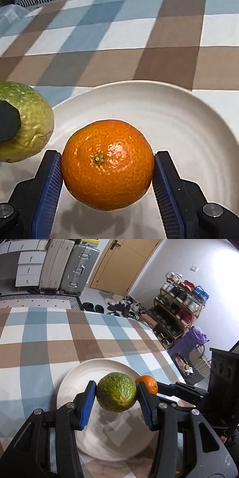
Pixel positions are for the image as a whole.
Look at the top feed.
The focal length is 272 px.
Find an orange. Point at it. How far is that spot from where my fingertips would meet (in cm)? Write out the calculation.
Where the fingertips would meet: at (108, 168), depth ≈ 12.9 cm
Orange: at (107, 163), depth ≈ 10.9 cm
Ahead = object depth - fingertip depth = 10.9 - 12.9 = -2.0 cm
Right of the fingertips ≈ -0.1 cm
Down from the fingertips ≈ -0.8 cm
Total distance = sqrt(ahead^2 + right^2 + down^2) = sqrt((-2.0)^2 + (-0.1)^2 + (-0.8)^2) = 2.2 cm
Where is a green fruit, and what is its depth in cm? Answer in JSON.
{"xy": [27, 128], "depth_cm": 14.1}
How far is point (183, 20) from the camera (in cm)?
32.9
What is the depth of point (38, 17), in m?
0.501
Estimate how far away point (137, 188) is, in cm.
11.2
